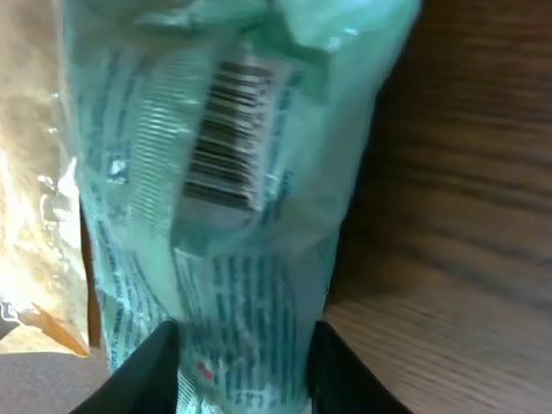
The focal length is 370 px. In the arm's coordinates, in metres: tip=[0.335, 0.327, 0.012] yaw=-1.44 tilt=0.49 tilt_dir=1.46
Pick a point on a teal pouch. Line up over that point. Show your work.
Teal pouch: pixel (220, 231)
Spot straight below the gripper: (237, 342)
Gap right in the image ≈ 0.003 m
Gap up in the image ≈ 0.036 m
Image right, in the arm's axes = (cos(yaw), sin(yaw)) = (cos(-1.44), sin(-1.44)) = (0.130, -0.991)
Image up, in the arm's axes = (-sin(yaw), cos(yaw)) = (0.991, 0.130)
Move = gap right * image right + gap up * image up = 0.003 * (0.130, -0.991) + 0.036 * (0.991, 0.130) = (0.036, 0.002) m
Target = tip + move = (0.335, 0.327) + (0.036, 0.002) = (0.371, 0.329) m
Length of the move = sqrt(0.036^2 + 0.002^2) = 0.036 m
Lined up before the move (within 0.02 m)? 0.036 >= 0.02, so no
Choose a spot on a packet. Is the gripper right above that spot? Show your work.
Packet: pixel (220, 173)
Spot straight below the gripper: (237, 342)
Gap right in the image ≈ 0.002 m
Gap up in the image ≈ 0.047 m
Image right, in the arm's axes = (cos(yaw), sin(yaw)) = (cos(-1.44), sin(-1.44)) = (0.130, -0.991)
Image up, in the arm's axes = (-sin(yaw), cos(yaw)) = (0.991, 0.130)
Move = gap right * image right + gap up * image up = 0.002 * (0.130, -0.991) + 0.047 * (0.991, 0.130) = (0.047, 0.004) m
Target = tip + move = (0.335, 0.327) + (0.047, 0.004) = (0.382, 0.331) m
Length of the move = sqrt(0.047^2 + 0.004^2) = 0.047 m
Lined up (within 0.02 m)? 0.047 >= 0.02, so no
